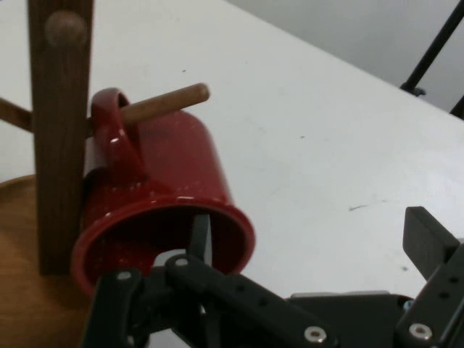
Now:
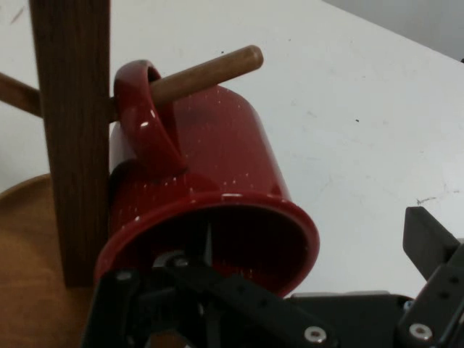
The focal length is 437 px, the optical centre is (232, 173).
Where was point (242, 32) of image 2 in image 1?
[204, 52]
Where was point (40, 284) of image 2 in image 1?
[18, 272]
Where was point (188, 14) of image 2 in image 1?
[155, 34]
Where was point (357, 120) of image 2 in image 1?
[302, 137]
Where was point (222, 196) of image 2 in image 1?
[177, 198]
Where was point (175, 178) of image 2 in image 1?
[139, 183]
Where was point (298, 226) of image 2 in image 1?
[235, 223]
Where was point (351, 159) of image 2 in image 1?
[295, 170]
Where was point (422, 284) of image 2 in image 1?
[346, 277]
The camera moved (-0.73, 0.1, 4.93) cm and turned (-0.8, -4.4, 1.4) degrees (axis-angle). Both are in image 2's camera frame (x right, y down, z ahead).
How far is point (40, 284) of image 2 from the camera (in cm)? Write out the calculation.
Match in image 1: (18, 272)
Lens distortion: small
Without the rotation = (18, 272) rotated by (0.8, 4.4, -1.4) degrees = (61, 267)
Disparity in x = 61 - 40 = 21 px
Pixels from centre = 61 - 232 = -171 px
Depth = (focal length * move right - pixels from centre * move ahead) / disparity = (437 * (-0.73) - (-171) * 4.93) / 21 = (-319.01 - (-843.03)) / 21 = 524.02 / 21 = 25.0 cm
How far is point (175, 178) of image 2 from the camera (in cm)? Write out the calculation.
Match in image 1: (139, 183)
Lens distortion: small
Without the rotation = (139, 183) rotated by (0.8, 4.4, -1.4) degrees = (174, 179)
Disparity in x = 174 - 175 = -1 px, too small to triangulate
Estimated depth: about 17.4 cm
